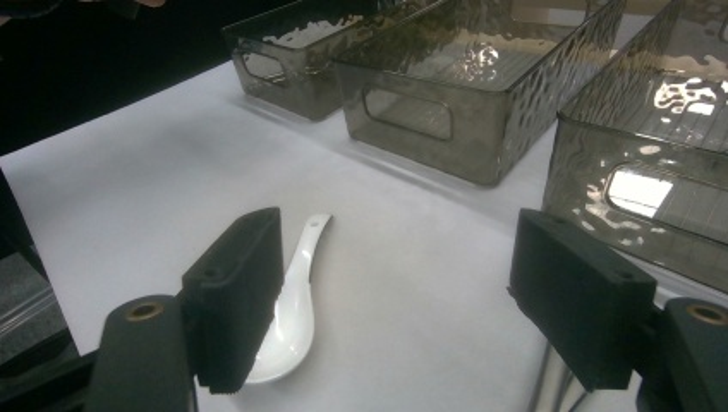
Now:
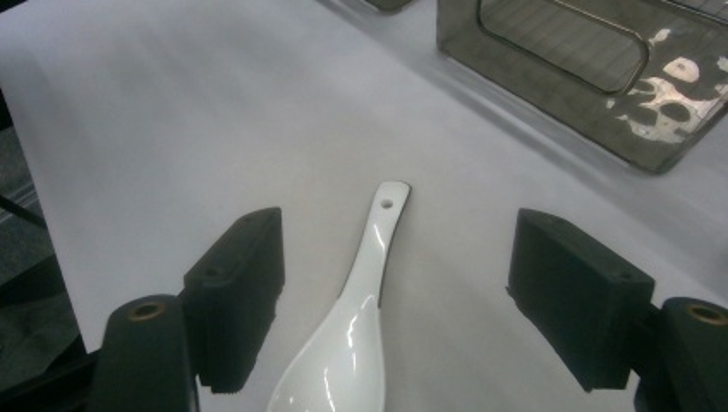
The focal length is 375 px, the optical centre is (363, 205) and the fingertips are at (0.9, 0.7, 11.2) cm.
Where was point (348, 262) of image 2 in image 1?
[288, 266]
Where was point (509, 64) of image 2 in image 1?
[392, 137]
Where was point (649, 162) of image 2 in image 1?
[486, 179]
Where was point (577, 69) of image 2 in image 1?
[426, 130]
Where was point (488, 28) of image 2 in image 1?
[376, 117]
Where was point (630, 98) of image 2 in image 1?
[456, 141]
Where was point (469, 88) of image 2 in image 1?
[372, 156]
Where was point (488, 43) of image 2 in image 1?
[378, 126]
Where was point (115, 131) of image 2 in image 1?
[110, 207]
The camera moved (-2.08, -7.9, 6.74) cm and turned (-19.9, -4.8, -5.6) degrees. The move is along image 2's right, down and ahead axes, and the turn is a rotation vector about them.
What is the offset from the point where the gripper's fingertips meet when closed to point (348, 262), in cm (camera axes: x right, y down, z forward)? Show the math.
In image 1: (288, 266)
Lens distortion: small
Corrected for the turn = (288, 266) rotated by (19.9, 4.8, 5.6) degrees = (321, 129)
Shift in y = 129 - 262 = -133 px
Pixels from centre = 129 - 205 = -76 px
Depth = (focal length · move down - pixels from centre · move ahead) / shift = (375 · (-7.9) - (-76) · 6.74) / (-133) = (-2962.5 - (-512.24)) / (-133) = -2450.26 / (-133) = 18.4 cm
Right of the camera = (x - centre x) · depth / focal length = (348 - 363) · 18.4 / 375 = -0.7 cm
Down from the camera = (y - centre y) · depth / focal length = (262 - 205) · 18.4 / 375 = 2.8 cm
Offset = (right, down, depth) - fingertips = (-0.7, 2.8, 18.4) - (0.9, 0.7, 11.2) = (-1.6, 2.1, 7.2) cm
Is that point where the fingertips would close? no
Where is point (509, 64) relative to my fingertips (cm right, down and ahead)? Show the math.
In image 1: (392, 137)
Lens distortion: small
Corrected for the turn = (392, 137) rotated by (19.9, 4.8, 5.6) degrees = (445, -9)
Shift in y = -9 - 64 = -73 px
Pixels from centre = -9 - 205 = -214 px
Depth = (focal length · move down - pixels from centre · move ahead) / shift = (375 · (-7.9) - (-214) · 6.74) / (-73) = (-2962.5 - (-1442.36)) / (-73) = -1520.14 / (-73) = 20.8 cm
Right of the camera = (x - centre x) · depth / focal length = (509 - 363) · 20.8 / 375 = 8.1 cm
Down from the camera = (y - centre y) · depth / focal length = (64 - 205) · 20.8 / 375 = -7.8 cm
Offset = (right, down, depth) - fingertips = (8.1, -7.8, 20.8) - (0.9, 0.7, 11.2) = (7.2, -8.5, 9.6) cm
Is that point where the fingertips would close? no
